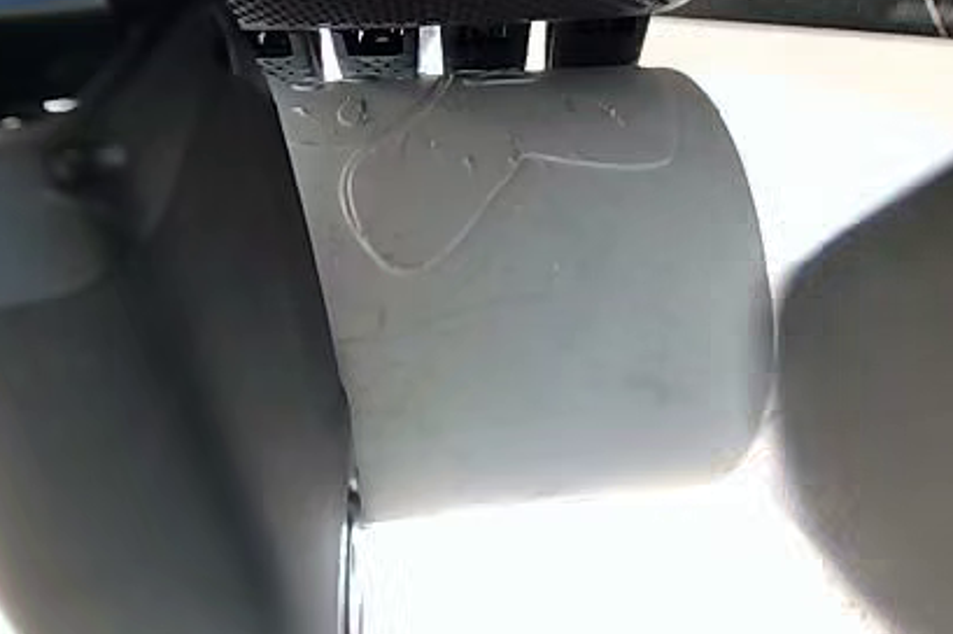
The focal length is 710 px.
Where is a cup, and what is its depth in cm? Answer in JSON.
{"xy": [530, 297], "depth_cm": 8.6}
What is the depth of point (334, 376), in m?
0.079
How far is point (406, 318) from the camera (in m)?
0.084
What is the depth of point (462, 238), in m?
0.086
